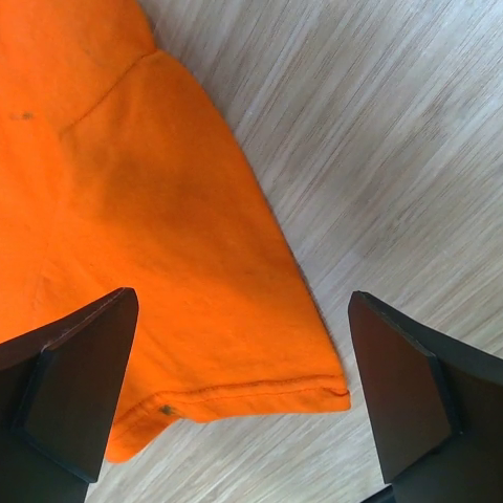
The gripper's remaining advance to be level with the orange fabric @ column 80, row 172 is 4.1 cm.
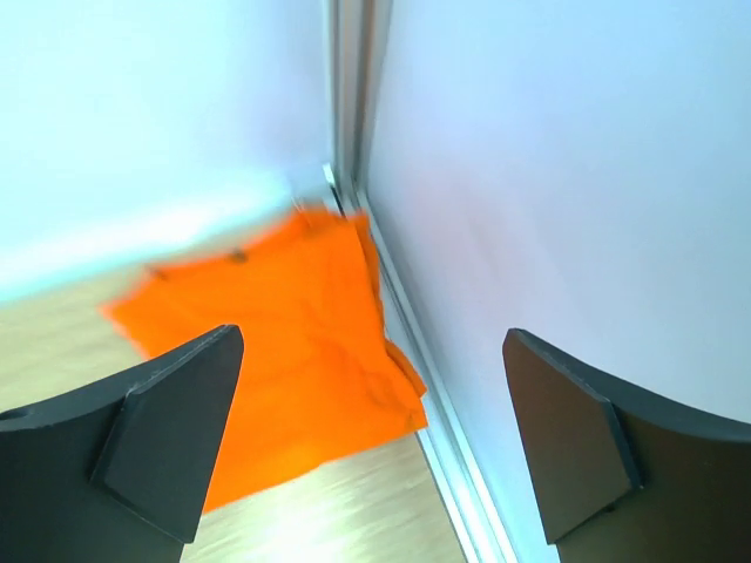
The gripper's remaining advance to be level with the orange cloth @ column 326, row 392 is 10.0 cm.
